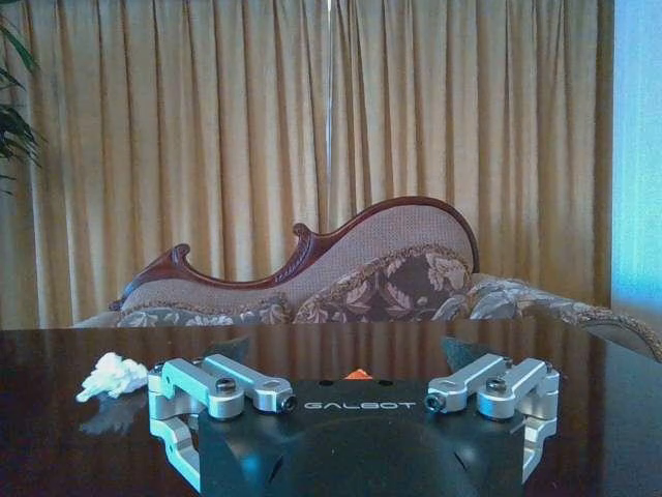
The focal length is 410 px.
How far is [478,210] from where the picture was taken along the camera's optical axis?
2.379m

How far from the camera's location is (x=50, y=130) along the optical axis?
2.348 meters

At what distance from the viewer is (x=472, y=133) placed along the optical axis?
2.342 meters

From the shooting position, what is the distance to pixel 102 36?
231.7cm

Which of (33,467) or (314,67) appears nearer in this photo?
(33,467)

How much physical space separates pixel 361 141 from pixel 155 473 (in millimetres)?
2242

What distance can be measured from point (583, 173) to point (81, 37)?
302.9 centimetres

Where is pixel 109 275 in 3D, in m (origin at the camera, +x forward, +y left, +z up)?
(2.431, 1.316, -0.153)

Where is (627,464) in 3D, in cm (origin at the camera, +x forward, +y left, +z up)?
(28.9, -21.6, -15.4)

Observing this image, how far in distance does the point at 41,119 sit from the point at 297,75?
1.514 metres

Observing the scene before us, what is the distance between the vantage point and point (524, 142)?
93.02 inches

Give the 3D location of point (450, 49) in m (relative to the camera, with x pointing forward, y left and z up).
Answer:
(2.335, -0.716, 1.169)

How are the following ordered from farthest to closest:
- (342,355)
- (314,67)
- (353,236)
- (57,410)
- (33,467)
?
(314,67)
(353,236)
(342,355)
(57,410)
(33,467)

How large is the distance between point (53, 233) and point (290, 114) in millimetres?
1576

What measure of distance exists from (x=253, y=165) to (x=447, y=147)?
1.137m

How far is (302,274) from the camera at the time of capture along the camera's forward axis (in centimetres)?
186.5

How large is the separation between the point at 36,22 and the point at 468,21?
2.477 m

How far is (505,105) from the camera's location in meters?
2.354

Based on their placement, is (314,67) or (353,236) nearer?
(353,236)

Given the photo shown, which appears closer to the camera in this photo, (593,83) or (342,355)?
(342,355)

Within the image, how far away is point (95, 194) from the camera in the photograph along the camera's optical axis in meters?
2.379

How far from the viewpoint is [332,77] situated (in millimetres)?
2314

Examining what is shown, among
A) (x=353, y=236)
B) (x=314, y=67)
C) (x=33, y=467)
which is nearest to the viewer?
(x=33, y=467)
